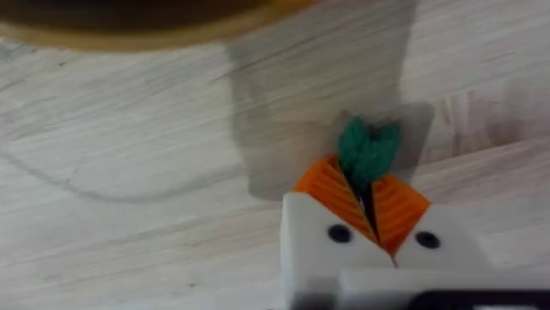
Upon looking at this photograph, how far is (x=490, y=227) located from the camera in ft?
0.800

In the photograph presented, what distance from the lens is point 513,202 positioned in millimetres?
228

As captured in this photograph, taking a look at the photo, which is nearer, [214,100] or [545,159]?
[214,100]

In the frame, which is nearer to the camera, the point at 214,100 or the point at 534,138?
the point at 214,100

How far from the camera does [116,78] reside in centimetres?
15.6

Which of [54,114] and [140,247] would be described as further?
[140,247]

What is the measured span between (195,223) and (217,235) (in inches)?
0.79

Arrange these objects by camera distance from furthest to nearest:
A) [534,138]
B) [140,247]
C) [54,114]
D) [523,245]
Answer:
[523,245]
[140,247]
[534,138]
[54,114]

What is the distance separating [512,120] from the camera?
0.185 meters

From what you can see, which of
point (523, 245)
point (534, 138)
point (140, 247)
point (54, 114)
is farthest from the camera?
point (523, 245)

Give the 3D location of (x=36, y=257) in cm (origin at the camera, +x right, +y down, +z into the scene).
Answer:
(-17.9, 7.7, 23.4)

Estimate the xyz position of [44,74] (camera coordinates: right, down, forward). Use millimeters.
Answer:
(-112, -39, 153)

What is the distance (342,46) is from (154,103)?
0.327 ft

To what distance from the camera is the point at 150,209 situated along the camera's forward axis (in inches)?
8.30

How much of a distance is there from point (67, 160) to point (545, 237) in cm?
35.4

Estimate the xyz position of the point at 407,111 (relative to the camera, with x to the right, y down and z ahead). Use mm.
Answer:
(74, -24, 177)

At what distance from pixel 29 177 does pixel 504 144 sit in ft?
0.951

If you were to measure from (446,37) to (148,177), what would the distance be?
0.181m

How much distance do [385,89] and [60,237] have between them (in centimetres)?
23.8

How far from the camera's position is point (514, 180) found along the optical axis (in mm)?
214

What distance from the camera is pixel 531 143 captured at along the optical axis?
0.196m

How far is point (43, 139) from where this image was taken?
0.572 feet

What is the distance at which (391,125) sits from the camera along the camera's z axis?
6.97 inches
